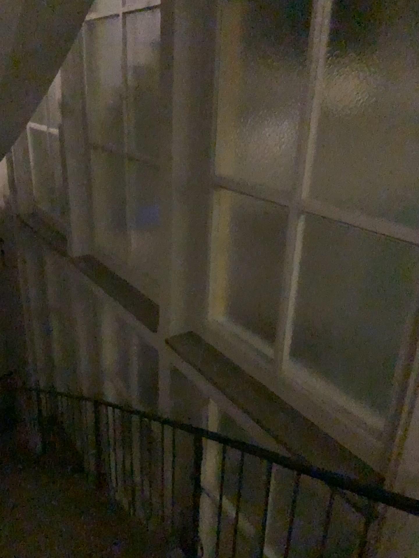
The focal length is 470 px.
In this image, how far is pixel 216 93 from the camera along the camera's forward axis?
2.38 meters

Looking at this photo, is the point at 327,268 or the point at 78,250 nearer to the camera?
the point at 327,268

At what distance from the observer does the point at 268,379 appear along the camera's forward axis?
2414 millimetres

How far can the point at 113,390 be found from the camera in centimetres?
428

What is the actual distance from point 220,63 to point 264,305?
1229 mm

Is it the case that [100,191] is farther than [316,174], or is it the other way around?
[100,191]

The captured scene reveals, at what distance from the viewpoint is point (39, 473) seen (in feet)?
14.8

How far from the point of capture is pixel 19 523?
11.5ft

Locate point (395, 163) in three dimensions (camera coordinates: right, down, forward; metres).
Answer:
(0.66, -0.39, 1.66)

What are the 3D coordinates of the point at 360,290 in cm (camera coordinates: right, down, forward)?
(60, 7, 184)

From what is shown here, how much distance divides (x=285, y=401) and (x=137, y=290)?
5.36 ft

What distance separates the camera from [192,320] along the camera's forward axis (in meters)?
2.90

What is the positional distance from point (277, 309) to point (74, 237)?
8.44 ft

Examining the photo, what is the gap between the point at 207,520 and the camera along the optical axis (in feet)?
10.1

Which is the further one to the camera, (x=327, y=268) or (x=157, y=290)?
(x=157, y=290)

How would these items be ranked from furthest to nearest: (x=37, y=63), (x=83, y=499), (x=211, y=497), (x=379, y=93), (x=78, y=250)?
(x=78, y=250)
(x=83, y=499)
(x=211, y=497)
(x=37, y=63)
(x=379, y=93)

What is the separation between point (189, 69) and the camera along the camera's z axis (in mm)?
2354

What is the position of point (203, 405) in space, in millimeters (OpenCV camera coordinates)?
(-38, 877, 3076)

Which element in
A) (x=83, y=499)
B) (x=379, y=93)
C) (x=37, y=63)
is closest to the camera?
(x=379, y=93)

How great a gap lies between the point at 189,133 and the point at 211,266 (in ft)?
2.69

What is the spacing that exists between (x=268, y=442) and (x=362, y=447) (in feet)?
1.45

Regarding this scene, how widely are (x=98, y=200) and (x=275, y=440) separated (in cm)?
255

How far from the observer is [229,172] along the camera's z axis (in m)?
2.55
